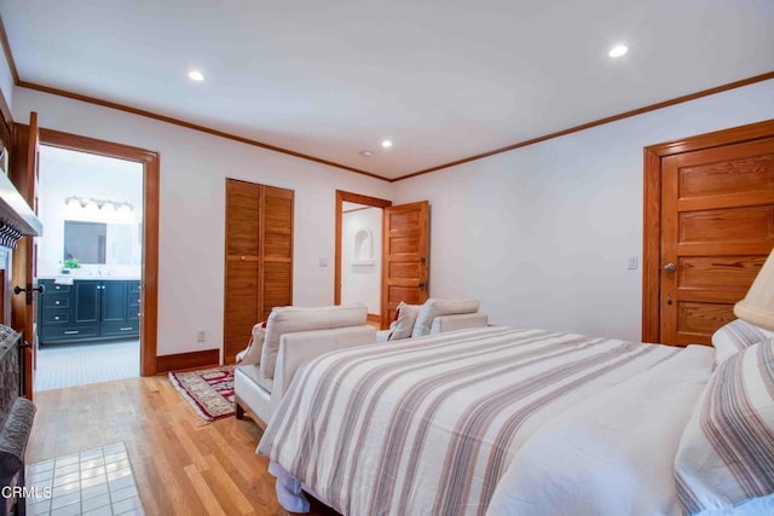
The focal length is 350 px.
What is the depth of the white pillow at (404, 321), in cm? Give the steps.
Opposite edges: (404, 302), (390, 341)
True size: about 31.4 cm
Size in the image = sqrt((404 - 390)^2 + (341 - 302)^2) = 41 px
Distance = focal length * true size / size in the image = 350 * 31.4 / 41 = 268.0 cm
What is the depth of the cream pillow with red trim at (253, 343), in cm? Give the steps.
Opposite edges: (256, 323), (249, 364)
True size: about 24.3 cm
Size in the image = sqrt((256 - 249)^2 + (364 - 323)^2) = 42 px
Distance = focal length * true size / size in the image = 350 * 24.3 / 42 = 202.5 cm
